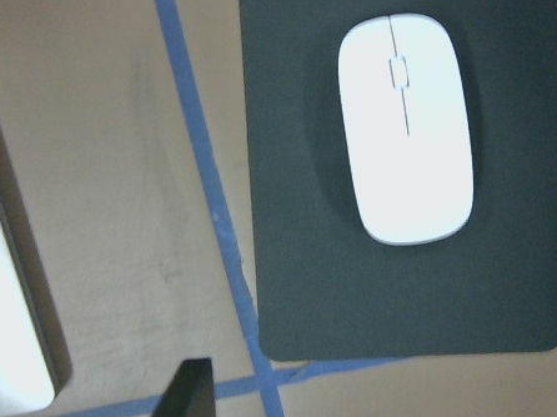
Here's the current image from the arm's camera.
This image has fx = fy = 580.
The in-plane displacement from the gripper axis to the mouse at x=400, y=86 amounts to 1 cm right and 8 cm up.
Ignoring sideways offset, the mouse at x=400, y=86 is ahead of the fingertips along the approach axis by 12 cm.
